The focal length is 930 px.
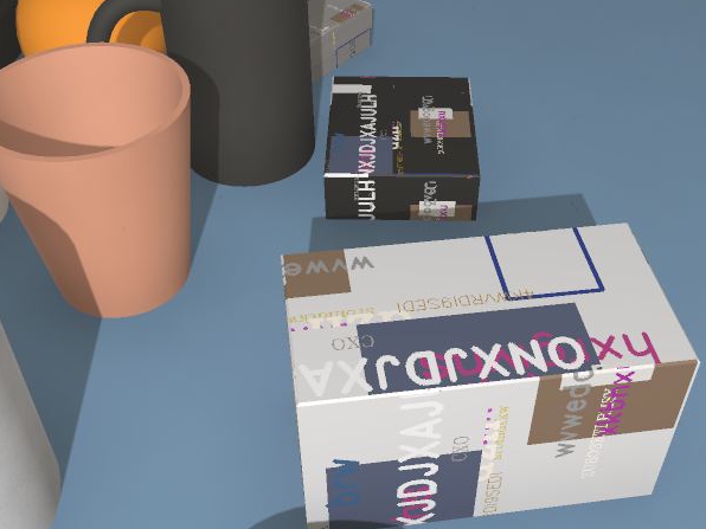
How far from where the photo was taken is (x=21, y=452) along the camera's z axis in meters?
0.295

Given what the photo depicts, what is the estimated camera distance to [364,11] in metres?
0.537

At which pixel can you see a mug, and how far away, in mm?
(233, 47), 408 mm

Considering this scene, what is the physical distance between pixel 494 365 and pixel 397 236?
16.2 centimetres

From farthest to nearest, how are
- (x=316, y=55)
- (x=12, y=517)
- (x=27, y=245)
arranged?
(x=316, y=55) > (x=27, y=245) > (x=12, y=517)

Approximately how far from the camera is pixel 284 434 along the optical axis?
348 mm

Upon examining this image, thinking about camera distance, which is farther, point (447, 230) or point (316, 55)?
point (316, 55)

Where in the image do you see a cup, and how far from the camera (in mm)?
(102, 199), 341 mm

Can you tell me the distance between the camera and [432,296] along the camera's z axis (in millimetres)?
298

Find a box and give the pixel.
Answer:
[402, 149]

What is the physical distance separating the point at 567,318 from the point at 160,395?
16.4 cm

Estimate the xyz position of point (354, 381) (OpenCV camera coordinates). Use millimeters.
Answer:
(1, 35, 273)

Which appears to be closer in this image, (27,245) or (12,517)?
(12,517)

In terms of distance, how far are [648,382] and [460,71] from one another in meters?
0.297

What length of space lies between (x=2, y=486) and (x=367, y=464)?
0.113m

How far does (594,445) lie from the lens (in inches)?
11.80

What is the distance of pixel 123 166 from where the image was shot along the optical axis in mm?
334

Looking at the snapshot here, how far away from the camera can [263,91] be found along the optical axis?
16.78 inches

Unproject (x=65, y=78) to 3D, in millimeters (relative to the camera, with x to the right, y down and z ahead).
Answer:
(-118, -76, 387)

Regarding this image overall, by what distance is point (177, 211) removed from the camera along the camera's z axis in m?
0.374
